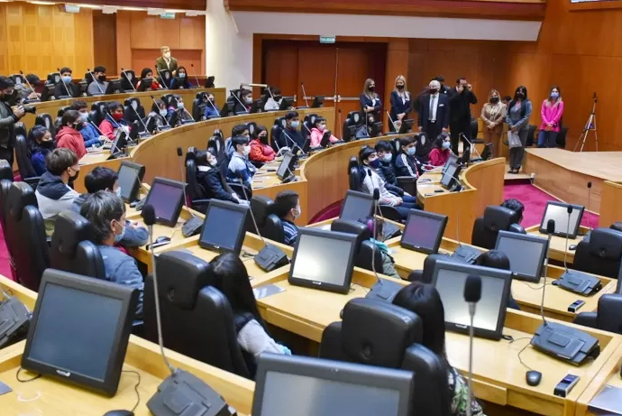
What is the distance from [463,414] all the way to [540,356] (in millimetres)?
910

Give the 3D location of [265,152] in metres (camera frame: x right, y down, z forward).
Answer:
(-0.63, -0.76, 10.95)

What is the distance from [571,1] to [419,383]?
54.7 feet

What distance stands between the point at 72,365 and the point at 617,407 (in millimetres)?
2054

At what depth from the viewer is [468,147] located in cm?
1375

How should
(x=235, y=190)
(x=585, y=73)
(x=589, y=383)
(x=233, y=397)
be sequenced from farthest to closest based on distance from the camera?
(x=585, y=73)
(x=235, y=190)
(x=589, y=383)
(x=233, y=397)

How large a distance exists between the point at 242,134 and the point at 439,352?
23.4ft

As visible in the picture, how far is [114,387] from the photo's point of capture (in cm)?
261

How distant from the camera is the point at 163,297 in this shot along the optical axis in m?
3.36

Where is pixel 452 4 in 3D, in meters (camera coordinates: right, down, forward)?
(3.07, -4.42, 17.64)

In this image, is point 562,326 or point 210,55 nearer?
point 562,326

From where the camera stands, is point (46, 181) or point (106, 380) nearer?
point (106, 380)

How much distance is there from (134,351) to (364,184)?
20.5 ft

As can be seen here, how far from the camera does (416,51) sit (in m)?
19.9

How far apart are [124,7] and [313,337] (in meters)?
13.4

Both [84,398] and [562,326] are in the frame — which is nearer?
[84,398]

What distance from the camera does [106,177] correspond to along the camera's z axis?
5.42 m

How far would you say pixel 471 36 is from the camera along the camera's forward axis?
18.2 m

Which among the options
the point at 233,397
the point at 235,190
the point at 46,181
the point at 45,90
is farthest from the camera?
the point at 45,90

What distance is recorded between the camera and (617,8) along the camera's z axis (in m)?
16.3

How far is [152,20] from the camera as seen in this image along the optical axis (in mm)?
19757

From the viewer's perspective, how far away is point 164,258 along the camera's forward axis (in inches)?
128

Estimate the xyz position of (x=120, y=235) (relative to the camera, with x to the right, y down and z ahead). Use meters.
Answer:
(-1.13, 0.16, 4.65)
